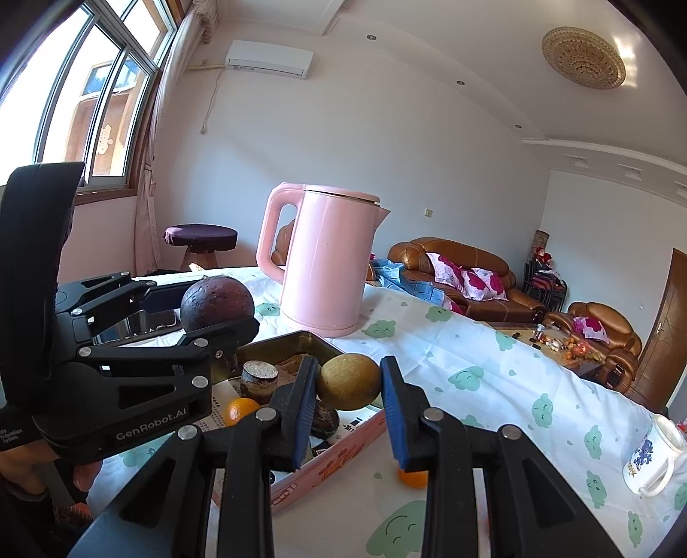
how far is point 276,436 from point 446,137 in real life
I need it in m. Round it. About 3.37 meters, straight-line.
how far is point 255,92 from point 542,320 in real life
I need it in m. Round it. About 4.24 meters, straight-line.
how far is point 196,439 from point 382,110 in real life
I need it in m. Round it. About 2.96 meters, straight-line.
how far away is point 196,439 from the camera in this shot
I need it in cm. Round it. About 6 centimeters.
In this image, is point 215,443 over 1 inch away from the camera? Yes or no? Yes
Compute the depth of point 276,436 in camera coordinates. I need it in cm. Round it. Depth: 7 centimeters.
